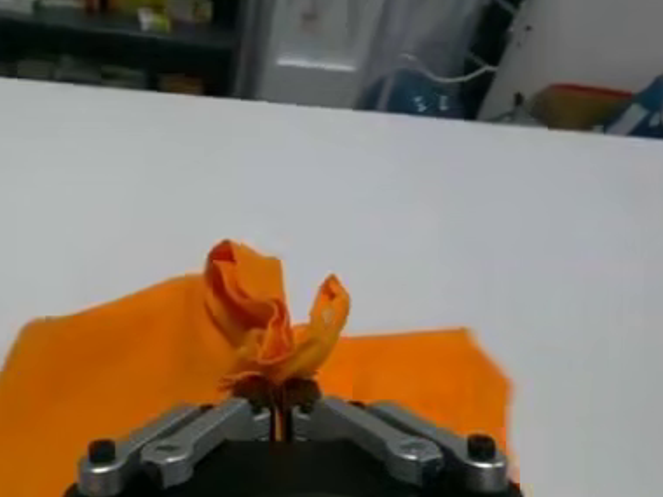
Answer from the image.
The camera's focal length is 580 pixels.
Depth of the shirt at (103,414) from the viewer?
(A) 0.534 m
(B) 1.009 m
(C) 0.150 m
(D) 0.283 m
D
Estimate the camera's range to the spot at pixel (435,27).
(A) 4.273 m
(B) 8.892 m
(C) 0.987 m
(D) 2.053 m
D
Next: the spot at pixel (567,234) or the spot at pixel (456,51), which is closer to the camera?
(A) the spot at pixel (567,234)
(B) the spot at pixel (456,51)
A
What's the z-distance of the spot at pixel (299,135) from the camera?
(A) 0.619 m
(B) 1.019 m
A
